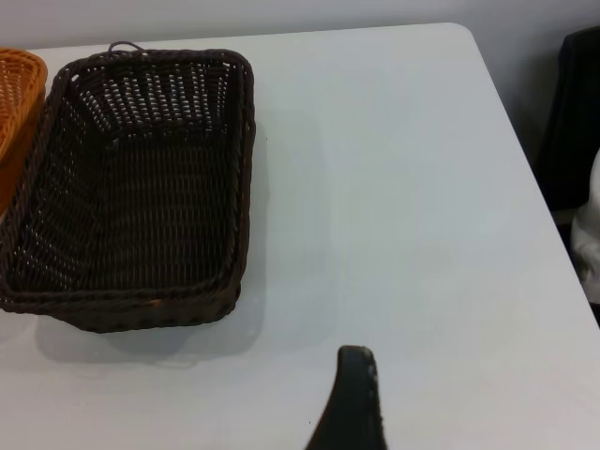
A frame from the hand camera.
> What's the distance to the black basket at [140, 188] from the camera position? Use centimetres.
60.3 cm
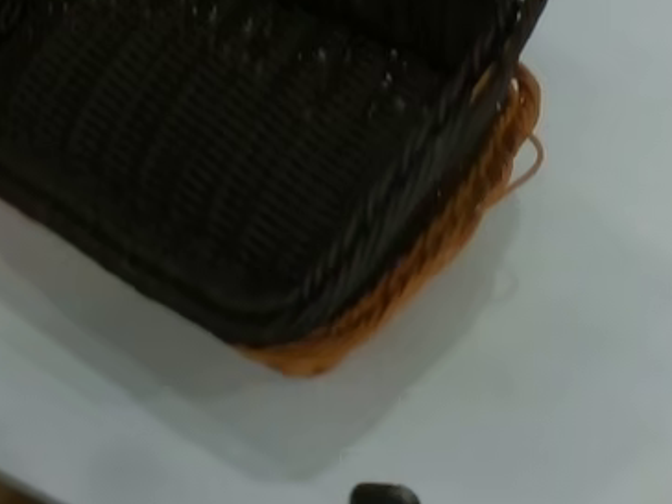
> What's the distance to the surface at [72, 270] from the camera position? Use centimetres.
57.4 cm
